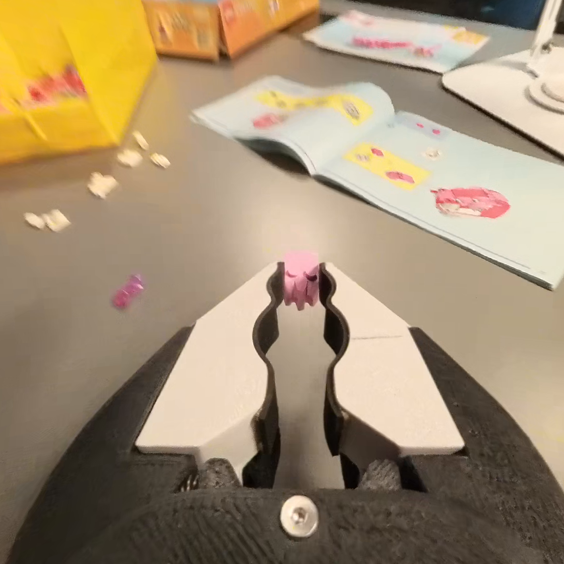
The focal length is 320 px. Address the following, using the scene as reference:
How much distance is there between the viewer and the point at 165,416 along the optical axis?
2.79 inches

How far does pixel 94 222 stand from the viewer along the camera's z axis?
285mm

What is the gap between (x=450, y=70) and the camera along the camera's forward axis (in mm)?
371

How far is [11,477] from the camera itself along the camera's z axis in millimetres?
163

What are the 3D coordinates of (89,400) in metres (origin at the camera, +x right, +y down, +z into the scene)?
(-0.105, 0.066, 0.183)

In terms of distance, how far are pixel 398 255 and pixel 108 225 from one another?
0.771 feet

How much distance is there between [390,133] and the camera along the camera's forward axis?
11.65 inches

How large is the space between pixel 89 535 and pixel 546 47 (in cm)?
49.9

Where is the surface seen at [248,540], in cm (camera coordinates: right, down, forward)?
(-0.5, 3.8, 4.7)

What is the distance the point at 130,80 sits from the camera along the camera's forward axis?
41.1 cm

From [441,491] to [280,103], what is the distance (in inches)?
15.94

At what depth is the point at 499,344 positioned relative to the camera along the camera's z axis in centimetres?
16.5

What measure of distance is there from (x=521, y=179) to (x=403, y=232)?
109 mm

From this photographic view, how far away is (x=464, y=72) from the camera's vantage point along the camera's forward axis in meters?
0.356

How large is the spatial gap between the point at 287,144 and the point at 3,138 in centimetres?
28.2

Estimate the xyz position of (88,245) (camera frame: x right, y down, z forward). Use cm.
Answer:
(-15.2, -2.9, 26.7)

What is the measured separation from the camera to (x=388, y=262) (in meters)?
0.211

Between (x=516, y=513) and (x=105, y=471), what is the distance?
0.240ft
